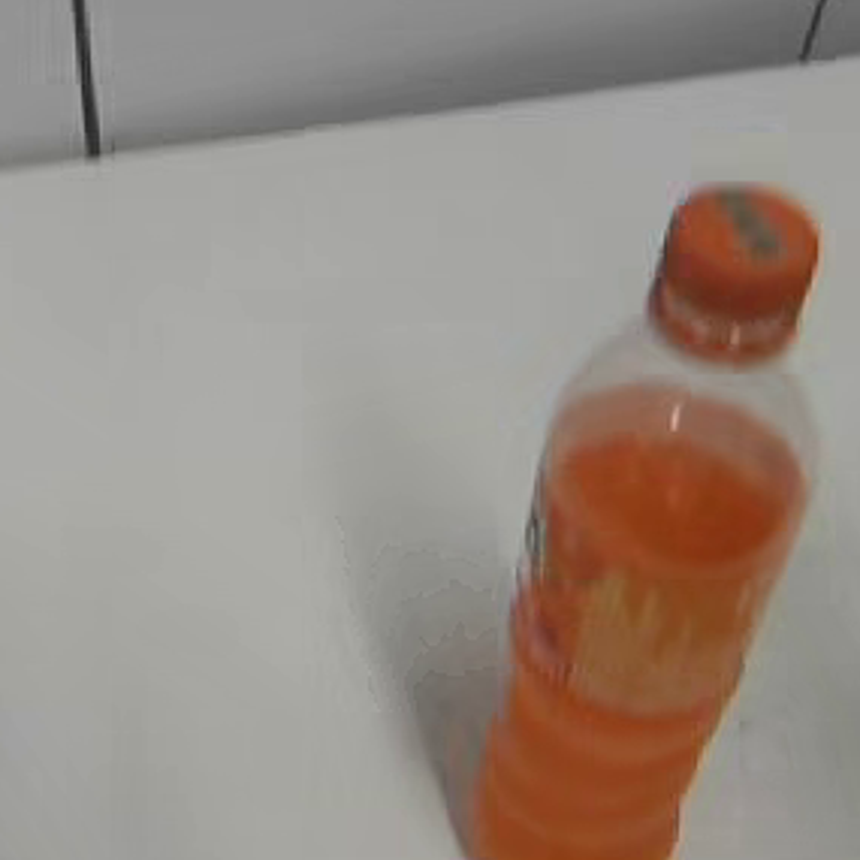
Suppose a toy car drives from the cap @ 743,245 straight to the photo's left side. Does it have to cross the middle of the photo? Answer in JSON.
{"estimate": "yes"}
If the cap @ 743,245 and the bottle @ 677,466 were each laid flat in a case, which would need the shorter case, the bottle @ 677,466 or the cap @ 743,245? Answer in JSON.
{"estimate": "the cap"}
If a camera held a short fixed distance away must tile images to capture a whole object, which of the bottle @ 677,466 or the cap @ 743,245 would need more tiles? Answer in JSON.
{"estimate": "the bottle"}
